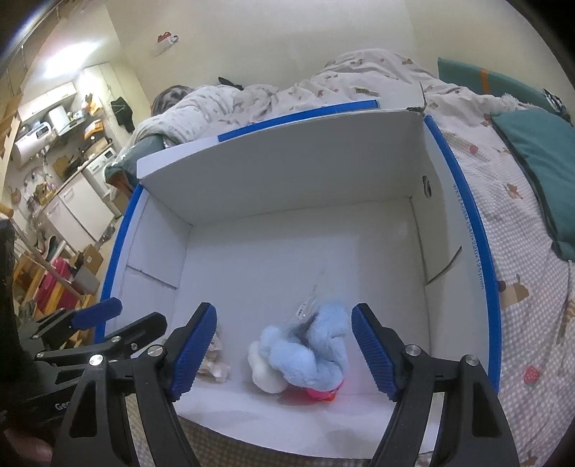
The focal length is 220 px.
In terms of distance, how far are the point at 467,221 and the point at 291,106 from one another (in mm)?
941

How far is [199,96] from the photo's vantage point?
796 millimetres

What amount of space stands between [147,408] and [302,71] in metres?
1.63

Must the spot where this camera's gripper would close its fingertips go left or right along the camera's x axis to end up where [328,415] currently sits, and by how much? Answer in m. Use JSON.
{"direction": "right", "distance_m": 0.030}

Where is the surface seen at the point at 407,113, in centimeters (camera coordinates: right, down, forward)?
(10.1, -11.2, 13.6)

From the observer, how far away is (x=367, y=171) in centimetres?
20.6

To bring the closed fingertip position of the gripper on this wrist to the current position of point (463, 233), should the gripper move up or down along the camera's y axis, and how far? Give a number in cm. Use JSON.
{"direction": "up", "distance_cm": 4.6}

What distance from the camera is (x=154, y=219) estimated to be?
0.26 meters

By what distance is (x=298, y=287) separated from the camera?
9.23 inches

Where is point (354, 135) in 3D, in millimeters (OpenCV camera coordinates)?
(61, -100, 170)

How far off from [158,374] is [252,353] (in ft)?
0.42

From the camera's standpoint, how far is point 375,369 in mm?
78

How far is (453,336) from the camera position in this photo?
11.7 cm

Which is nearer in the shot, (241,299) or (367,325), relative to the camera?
(367,325)

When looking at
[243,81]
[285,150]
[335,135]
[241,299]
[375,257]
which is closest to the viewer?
[335,135]

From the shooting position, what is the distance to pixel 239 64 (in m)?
1.07

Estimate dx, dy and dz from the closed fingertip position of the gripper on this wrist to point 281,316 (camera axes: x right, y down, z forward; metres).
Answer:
(-0.006, 0.035, 0.097)

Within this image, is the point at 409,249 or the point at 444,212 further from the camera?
the point at 409,249

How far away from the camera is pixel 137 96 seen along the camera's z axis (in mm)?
2203

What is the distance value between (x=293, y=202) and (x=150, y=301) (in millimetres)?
225

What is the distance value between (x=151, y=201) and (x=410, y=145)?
314 mm

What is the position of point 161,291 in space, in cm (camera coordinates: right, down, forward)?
(-16.9, 5.9, 26.5)

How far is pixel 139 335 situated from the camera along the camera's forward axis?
0.369ft

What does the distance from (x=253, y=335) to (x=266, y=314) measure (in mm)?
28

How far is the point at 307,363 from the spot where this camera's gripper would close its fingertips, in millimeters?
44

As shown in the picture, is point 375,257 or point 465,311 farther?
point 375,257

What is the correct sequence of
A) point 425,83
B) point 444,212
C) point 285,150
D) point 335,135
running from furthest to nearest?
1. point 425,83
2. point 285,150
3. point 335,135
4. point 444,212
